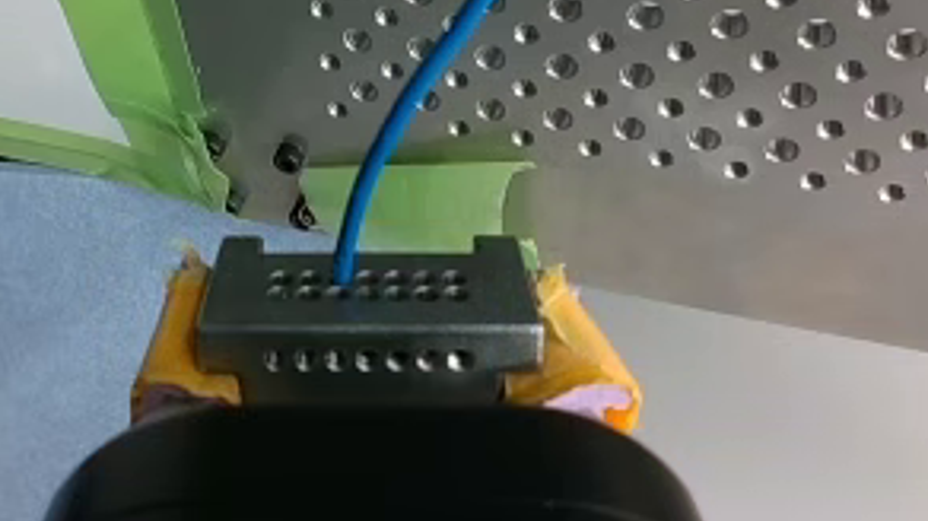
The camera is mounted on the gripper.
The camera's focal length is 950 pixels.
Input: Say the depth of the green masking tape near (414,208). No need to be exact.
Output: Along the camera's viewing axis, the green masking tape near (414,208) is 32 cm out.
